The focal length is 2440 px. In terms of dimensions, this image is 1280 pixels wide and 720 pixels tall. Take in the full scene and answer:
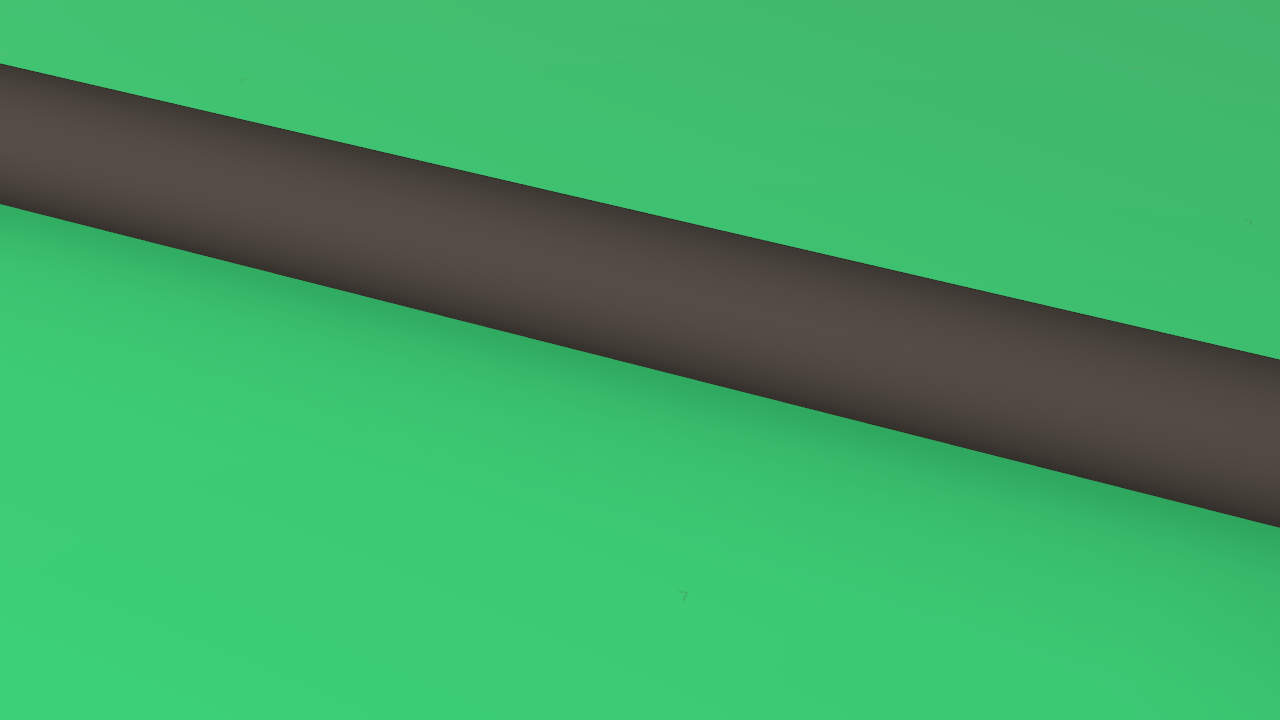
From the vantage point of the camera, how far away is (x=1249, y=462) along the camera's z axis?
359mm

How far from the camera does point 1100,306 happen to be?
43.3 centimetres

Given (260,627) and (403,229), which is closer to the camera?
(260,627)

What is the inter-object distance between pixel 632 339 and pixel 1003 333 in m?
0.060

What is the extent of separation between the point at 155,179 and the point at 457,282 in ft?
0.191

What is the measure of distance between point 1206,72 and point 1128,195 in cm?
6.9

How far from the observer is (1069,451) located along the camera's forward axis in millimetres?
370

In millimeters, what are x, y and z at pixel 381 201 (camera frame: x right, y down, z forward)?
(-43, -26, 404)

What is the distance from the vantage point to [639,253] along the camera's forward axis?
39.1cm

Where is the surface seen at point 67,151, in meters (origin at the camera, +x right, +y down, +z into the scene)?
(-0.099, -0.036, 0.423)

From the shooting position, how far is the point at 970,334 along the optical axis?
373 mm

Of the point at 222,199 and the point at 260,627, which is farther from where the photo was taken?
the point at 222,199

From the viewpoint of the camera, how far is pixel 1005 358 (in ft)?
1.216

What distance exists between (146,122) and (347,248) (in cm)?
4.5

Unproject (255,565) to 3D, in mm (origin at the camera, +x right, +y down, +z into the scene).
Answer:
(-55, 30, 351)

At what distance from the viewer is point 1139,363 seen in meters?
0.366

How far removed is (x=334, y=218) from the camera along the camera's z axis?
40.6 cm

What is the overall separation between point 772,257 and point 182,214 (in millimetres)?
104

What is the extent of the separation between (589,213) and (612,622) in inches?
3.21

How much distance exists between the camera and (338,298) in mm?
421

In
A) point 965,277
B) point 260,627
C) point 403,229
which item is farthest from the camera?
point 965,277

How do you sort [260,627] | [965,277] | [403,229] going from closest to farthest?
[260,627] < [403,229] < [965,277]
